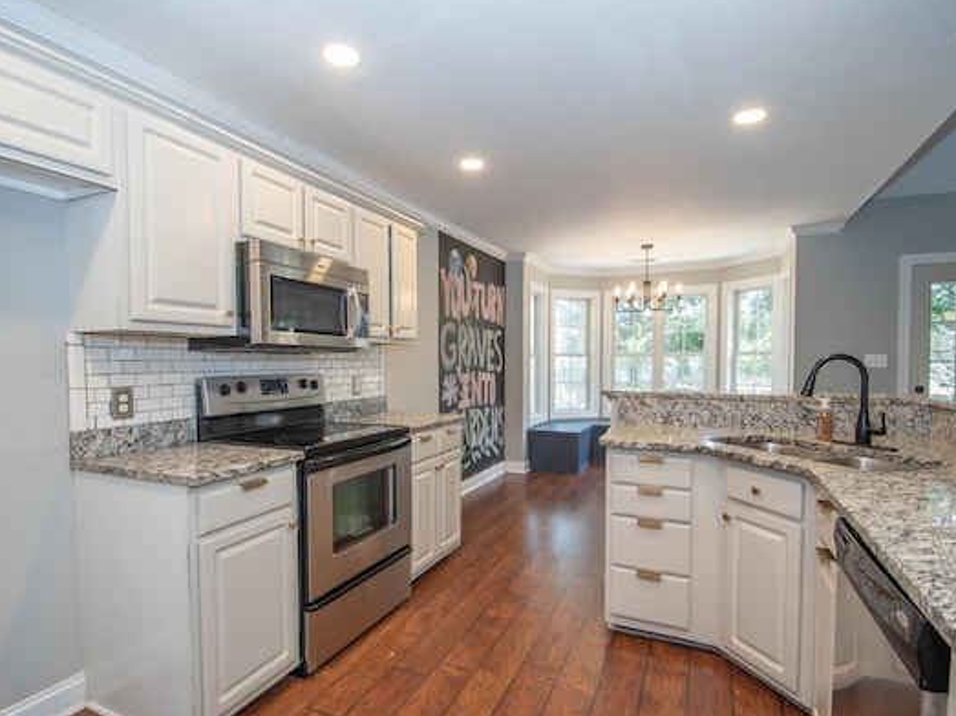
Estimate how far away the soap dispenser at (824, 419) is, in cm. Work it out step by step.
Edge pixels: (826, 397), (826, 442)
Actual size ≈ 19.4 cm
Size in pixels = 442 − 397 = 45 px
Focal length ≈ 520 px
Depth = focal length × actual size ÷ size in pixels = 520 × 19.4 ÷ 45 = 224.2 cm
